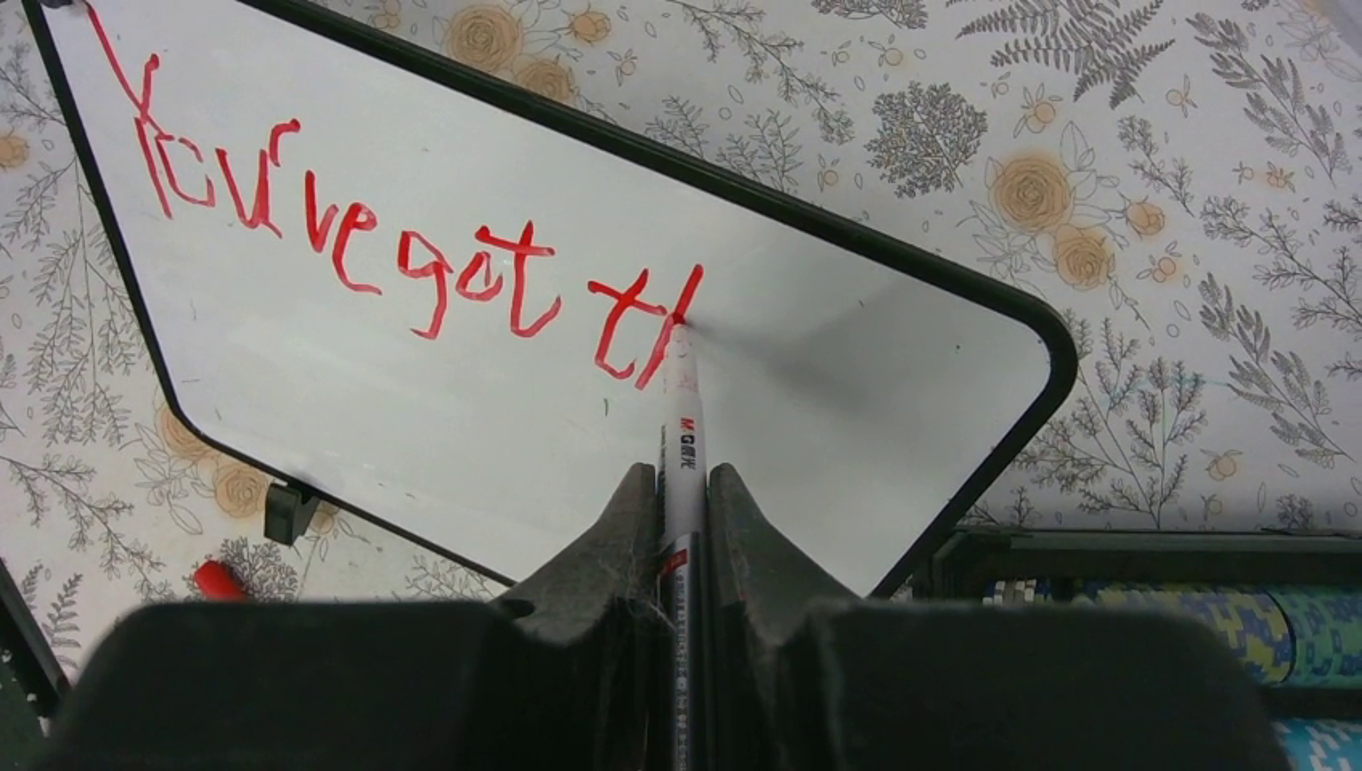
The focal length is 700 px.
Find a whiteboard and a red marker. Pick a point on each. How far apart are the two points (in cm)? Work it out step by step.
Whiteboard: at (461, 410), depth ~ 24.1 cm
Red marker: at (214, 579), depth ~ 32.2 cm
Offset across the image ~ 16.5 cm
Depth offset = 32.2 - 24.1 = 8.1 cm
Distance = sqrt(offset across the image**2 + depth offset**2) = sqrt(16.5**2 + 8.1**2) = 18.4 cm
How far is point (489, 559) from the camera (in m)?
0.296
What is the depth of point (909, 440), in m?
0.188
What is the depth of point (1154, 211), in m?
0.343
